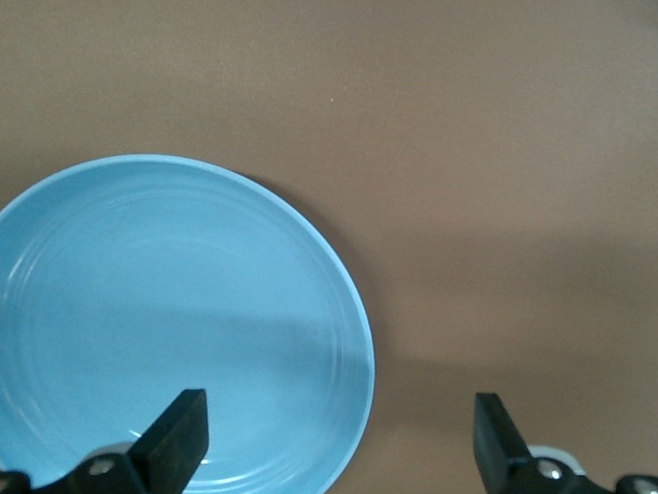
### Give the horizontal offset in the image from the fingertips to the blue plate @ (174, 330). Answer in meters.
left 0.091 meters

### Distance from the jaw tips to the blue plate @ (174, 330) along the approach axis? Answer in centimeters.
~6.8 centimeters

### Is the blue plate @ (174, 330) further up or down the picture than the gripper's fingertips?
up

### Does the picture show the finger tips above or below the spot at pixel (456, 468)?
above

